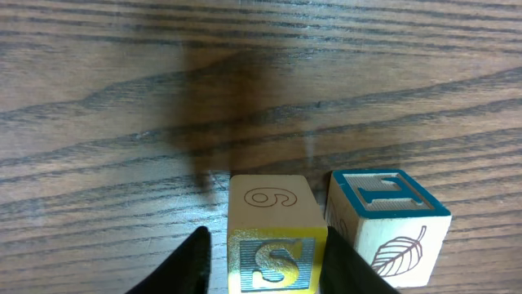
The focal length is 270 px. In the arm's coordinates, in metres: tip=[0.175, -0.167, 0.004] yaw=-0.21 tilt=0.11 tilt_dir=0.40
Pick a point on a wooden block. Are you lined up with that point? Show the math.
Wooden block: at (278, 229)
Spot straight below the gripper: (259, 241)
Gap right in the picture ≈ 0.003 m
Gap up in the picture ≈ 0.018 m
Picture right, in the arm's axes = (cos(yaw), sin(yaw)) = (cos(-0.21), sin(-0.21)) = (0.978, -0.208)
Picture up, in the arm's axes = (-sin(yaw), cos(yaw)) = (0.208, 0.978)
Move = gap right · picture right + gap up · picture up = 0.003 · (0.978, -0.208) + 0.018 · (0.208, 0.978) = (0.007, 0.017) m
Goal = tip + move = (0.175, -0.167) + (0.007, 0.017) = (0.182, -0.150) m
Distance to move = √(0.007² + 0.017²) = 0.018 m
Lined up (within 0.02 m)? 0.018 < 0.02, so yes
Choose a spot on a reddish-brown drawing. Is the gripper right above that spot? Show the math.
Reddish-brown drawing: at (262, 197)
Spot straight below the gripper: (259, 241)
Gap right in the picture ≈ 0.000 m
Gap up in the picture ≈ 0.019 m
Picture right, in the arm's axes = (cos(yaw), sin(yaw)) = (cos(-0.21), sin(-0.21)) = (0.978, -0.208)
Picture up, in the arm's axes = (-sin(yaw), cos(yaw)) = (0.208, 0.978)
Move = gap right · picture right + gap up · picture up = 0.000 · (0.978, -0.208) + 0.019 · (0.208, 0.978) = (0.004, 0.019) m
Goal = tip + move = (0.175, -0.167) + (0.004, 0.019) = (0.179, -0.148) m
Distance to move = √(0.004² + 0.019²) = 0.019 m
Lined up (within 0.02 m)? 0.019 < 0.02, so yes
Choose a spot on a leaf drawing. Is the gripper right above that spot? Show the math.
Leaf drawing: at (397, 256)
Spot straight below the gripper: (259, 241)
Gap right in the picture ≈ 0.042 m
Gap up in the picture ≈ 0.005 m, after correcting for the viewing angle (in raw pixels, the point is below the landing spot)
Picture right, in the arm's axes = (cos(yaw), sin(yaw)) = (cos(-0.21), sin(-0.21)) = (0.978, -0.208)
Picture up, in the arm's axes = (-sin(yaw), cos(yaw)) = (0.208, 0.978)
Move = gap right · picture right + gap up · picture up = 0.042 · (0.978, -0.208) + 0.005 · (0.208, 0.978) = (0.042, -0.004) m
Goal = tip + move = (0.175, -0.167) + (0.042, -0.004) = (0.217, -0.171) m
Distance to move = √(0.042² + (-0.004)²) = 0.042 m
Lined up (within 0.02 m)? 0.042 ≥ 0.02, so no
